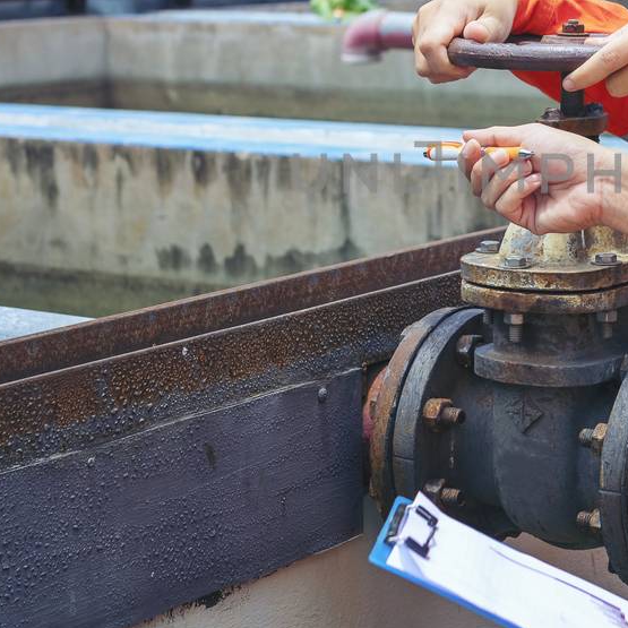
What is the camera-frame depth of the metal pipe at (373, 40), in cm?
317.8
